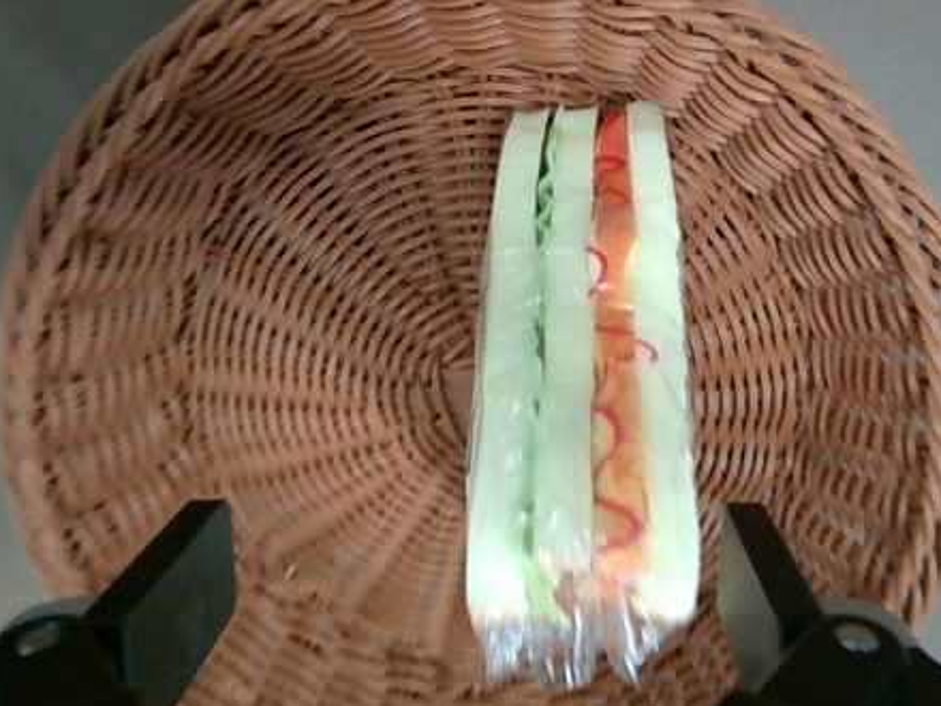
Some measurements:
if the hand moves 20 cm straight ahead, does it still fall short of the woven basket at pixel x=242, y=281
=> No.
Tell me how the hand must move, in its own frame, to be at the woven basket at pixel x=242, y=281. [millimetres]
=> left 90; up 21; forward 123
